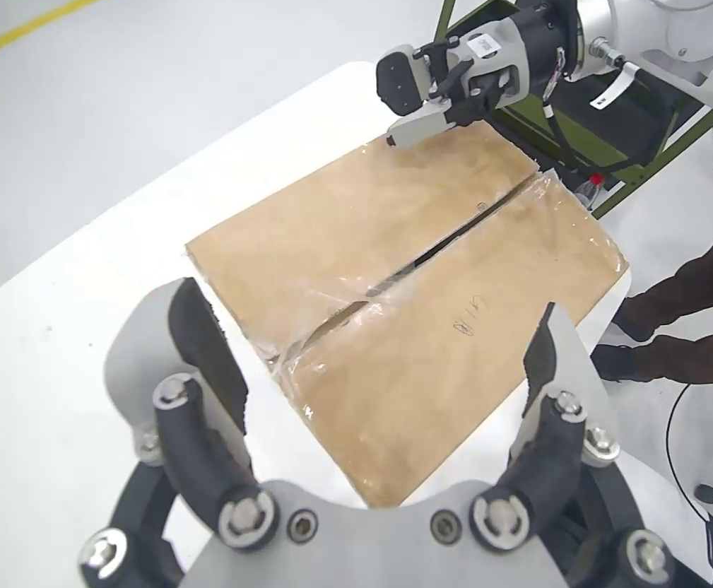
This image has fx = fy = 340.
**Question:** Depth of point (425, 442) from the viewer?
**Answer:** 22.7 cm

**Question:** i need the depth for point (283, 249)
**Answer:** 26.8 cm

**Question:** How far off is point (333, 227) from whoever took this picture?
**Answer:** 27.9 cm

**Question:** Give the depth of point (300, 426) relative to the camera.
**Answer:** 37.8 cm

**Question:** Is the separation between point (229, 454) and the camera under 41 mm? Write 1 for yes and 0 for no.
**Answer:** 0

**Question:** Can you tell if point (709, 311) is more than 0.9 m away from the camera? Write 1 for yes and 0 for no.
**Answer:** 1

